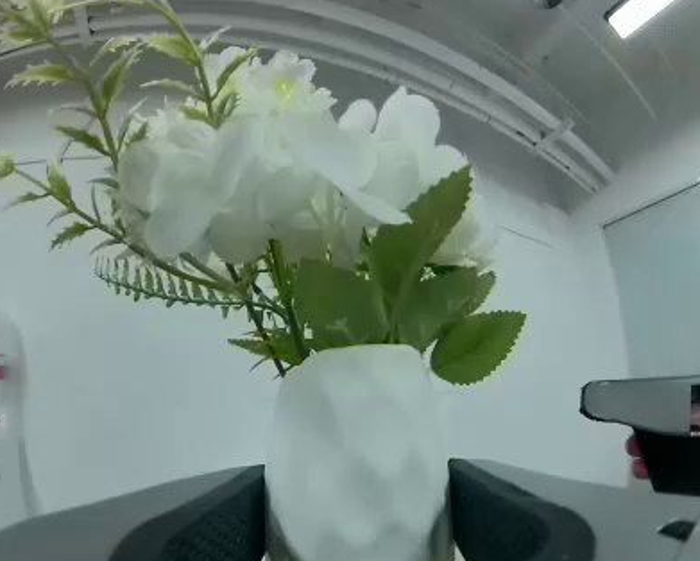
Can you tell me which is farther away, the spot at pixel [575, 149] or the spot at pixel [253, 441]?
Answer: spot at pixel [575, 149]
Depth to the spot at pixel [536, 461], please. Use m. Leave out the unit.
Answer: 1.33
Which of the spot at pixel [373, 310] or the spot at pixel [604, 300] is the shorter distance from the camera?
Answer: spot at pixel [373, 310]
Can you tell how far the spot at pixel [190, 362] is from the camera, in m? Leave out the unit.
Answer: 1.04
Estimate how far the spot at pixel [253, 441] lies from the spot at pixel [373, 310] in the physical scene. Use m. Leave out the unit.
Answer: 1.17
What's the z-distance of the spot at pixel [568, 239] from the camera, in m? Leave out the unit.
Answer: 2.30
